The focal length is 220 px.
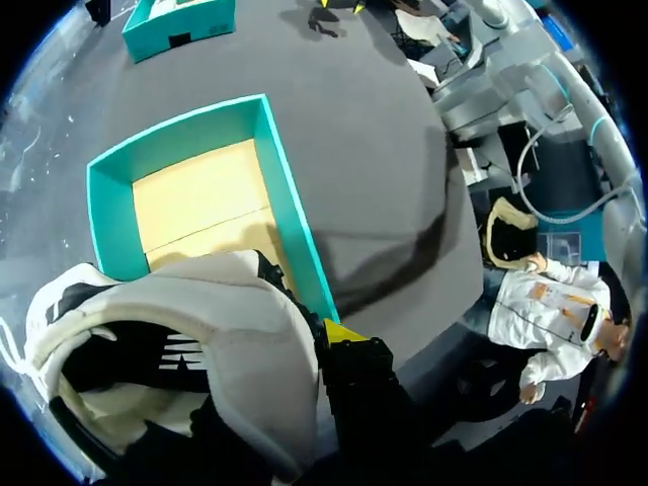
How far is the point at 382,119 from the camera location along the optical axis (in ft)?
1.56

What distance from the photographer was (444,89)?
2.344 ft

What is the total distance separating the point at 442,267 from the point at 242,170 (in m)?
0.56

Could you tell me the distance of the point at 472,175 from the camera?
92.3 centimetres

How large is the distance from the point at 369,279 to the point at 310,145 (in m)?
0.31

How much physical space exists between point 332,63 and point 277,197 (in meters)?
0.45

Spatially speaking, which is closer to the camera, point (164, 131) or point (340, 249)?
point (164, 131)

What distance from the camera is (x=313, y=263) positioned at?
0.27 meters

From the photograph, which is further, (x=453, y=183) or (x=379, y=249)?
(x=453, y=183)

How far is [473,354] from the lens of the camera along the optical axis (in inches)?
70.98

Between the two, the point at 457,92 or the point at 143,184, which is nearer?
the point at 143,184

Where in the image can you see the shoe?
[204, 324]

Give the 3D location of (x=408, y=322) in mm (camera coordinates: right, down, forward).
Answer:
(239, 209, 496)

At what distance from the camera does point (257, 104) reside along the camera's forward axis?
264 mm

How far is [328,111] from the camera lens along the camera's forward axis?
1.406 ft

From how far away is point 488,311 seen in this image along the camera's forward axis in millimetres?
725

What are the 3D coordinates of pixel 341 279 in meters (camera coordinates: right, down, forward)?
(0.051, 0.077, 0.435)

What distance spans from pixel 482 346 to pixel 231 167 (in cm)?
305.8
